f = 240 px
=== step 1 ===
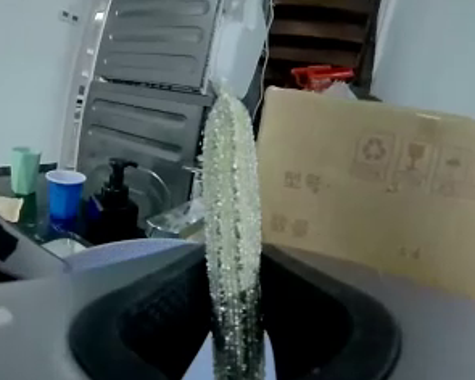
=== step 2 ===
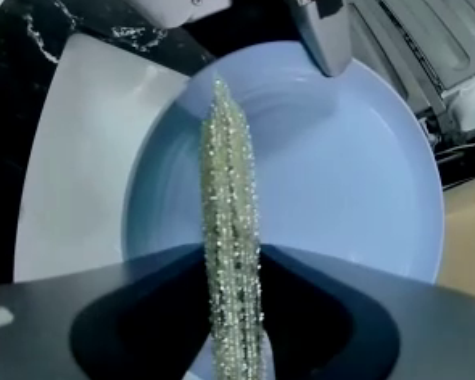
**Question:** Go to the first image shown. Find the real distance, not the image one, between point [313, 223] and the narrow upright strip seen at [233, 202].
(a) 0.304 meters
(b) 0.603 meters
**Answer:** (a) 0.304 meters

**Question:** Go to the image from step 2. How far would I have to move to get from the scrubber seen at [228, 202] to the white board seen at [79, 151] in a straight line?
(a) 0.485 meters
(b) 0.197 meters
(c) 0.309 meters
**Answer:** (b) 0.197 meters

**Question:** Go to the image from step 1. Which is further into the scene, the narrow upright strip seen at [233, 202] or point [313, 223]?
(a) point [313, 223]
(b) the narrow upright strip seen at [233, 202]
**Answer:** (a) point [313, 223]

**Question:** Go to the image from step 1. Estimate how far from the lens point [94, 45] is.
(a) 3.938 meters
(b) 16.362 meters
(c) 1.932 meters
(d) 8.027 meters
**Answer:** (c) 1.932 meters

